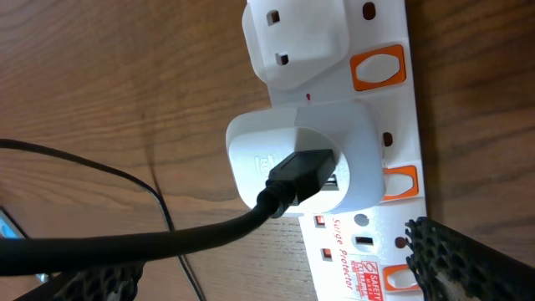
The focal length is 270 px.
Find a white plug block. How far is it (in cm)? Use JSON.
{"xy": [296, 32], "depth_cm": 12.0}
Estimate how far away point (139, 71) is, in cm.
21.3
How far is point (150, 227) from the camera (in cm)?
27.8
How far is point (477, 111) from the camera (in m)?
0.124
